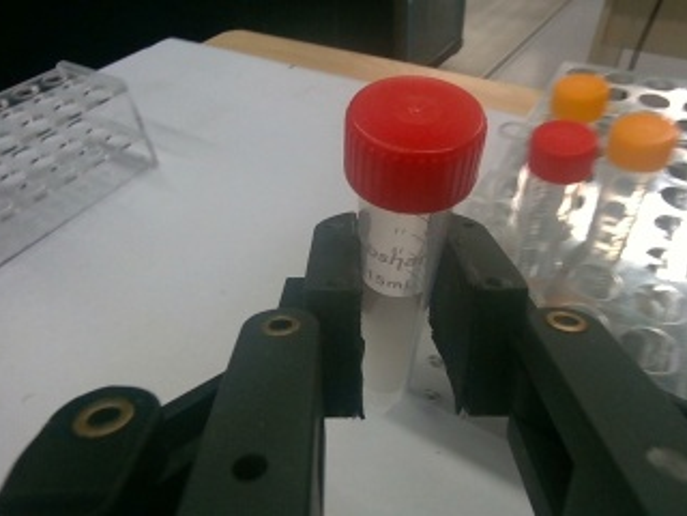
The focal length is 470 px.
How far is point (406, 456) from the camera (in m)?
0.21
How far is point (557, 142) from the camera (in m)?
0.14
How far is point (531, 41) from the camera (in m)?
2.27
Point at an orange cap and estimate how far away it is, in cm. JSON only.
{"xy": [642, 132], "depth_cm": 15.2}
